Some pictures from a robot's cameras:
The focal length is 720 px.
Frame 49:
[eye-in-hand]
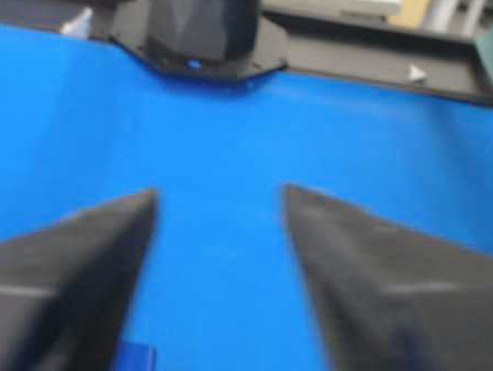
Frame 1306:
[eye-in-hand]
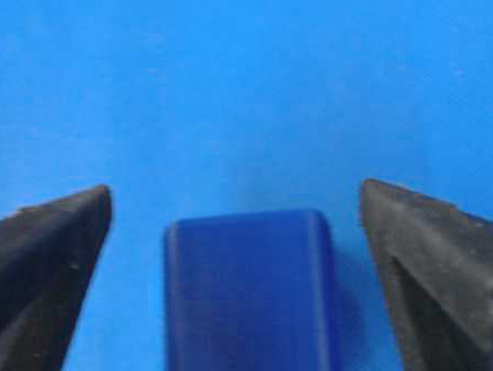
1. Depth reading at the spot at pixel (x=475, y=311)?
Roughly 9.8 centimeters.
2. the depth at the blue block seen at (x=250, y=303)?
Roughly 15.1 centimeters.
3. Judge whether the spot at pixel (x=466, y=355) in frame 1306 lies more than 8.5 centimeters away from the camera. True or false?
True.
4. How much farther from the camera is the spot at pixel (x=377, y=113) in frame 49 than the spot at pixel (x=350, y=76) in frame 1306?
55.8 centimeters.
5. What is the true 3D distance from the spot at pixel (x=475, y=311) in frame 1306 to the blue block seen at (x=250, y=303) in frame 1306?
Roughly 6.1 centimeters.
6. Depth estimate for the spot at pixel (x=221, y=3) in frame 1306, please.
Roughly 23.0 centimeters.
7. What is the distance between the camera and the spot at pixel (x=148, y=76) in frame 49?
Roughly 75.6 centimeters.
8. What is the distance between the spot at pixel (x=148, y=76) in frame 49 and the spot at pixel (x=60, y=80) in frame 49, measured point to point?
Roughly 9.2 centimeters.
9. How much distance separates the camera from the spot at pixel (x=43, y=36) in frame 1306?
Roughly 23.6 centimeters.
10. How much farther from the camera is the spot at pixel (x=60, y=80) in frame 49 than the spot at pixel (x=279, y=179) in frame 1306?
50.5 centimeters.
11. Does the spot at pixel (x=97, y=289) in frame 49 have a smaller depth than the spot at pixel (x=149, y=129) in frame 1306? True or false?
True.
